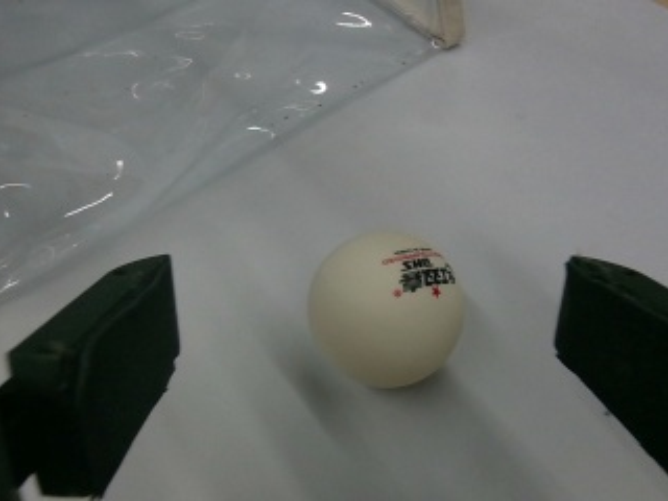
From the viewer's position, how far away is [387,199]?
0.160m

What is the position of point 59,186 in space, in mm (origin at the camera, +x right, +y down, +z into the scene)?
(-102, -24, 166)

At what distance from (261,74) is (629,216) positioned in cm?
15.2

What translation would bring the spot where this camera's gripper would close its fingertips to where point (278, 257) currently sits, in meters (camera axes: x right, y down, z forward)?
(-0.026, -0.004, 0.037)

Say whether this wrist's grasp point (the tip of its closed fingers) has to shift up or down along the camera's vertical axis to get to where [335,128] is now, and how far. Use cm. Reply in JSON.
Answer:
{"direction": "up", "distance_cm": 5.4}

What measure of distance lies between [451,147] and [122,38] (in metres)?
0.161

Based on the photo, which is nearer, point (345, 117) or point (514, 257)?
point (514, 257)

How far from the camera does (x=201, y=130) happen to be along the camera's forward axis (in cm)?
17.9

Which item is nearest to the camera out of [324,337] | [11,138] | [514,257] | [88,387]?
[88,387]

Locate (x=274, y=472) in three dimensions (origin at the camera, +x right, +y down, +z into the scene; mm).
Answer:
(-15, 57, 117)

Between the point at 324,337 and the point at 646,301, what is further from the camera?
the point at 324,337

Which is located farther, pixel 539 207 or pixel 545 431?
pixel 539 207

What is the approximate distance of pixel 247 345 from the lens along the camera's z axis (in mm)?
134

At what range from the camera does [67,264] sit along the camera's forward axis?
15.0cm

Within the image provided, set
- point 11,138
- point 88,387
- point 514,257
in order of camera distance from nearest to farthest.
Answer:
point 88,387 → point 514,257 → point 11,138

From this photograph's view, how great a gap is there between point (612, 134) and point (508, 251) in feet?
0.234

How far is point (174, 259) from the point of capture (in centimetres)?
15.0

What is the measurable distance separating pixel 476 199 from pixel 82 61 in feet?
0.600

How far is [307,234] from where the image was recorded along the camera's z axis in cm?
15.3

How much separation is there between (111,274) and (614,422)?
12.9cm

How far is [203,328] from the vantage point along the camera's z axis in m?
0.137

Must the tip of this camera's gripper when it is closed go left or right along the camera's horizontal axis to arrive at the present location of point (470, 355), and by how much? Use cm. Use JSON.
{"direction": "right", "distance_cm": 3.2}

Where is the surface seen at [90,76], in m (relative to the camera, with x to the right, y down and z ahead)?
(-0.107, -0.077, 0.198)

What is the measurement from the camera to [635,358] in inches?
2.92

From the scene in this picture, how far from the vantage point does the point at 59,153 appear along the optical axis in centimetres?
17.5

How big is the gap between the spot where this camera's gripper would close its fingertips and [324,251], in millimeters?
39
